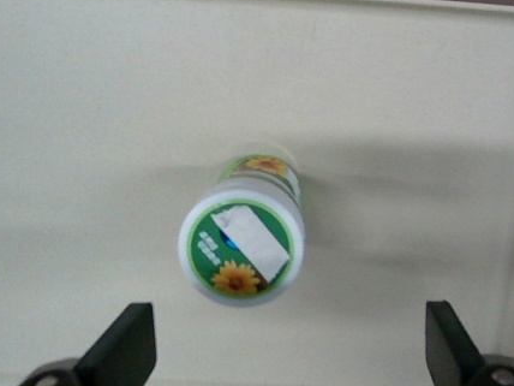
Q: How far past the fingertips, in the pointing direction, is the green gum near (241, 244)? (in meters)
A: around 0.044m
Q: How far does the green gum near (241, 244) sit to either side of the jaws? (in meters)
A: 0.025m to the left
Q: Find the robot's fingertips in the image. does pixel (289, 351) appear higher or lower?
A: lower
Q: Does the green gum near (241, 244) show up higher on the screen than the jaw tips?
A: yes
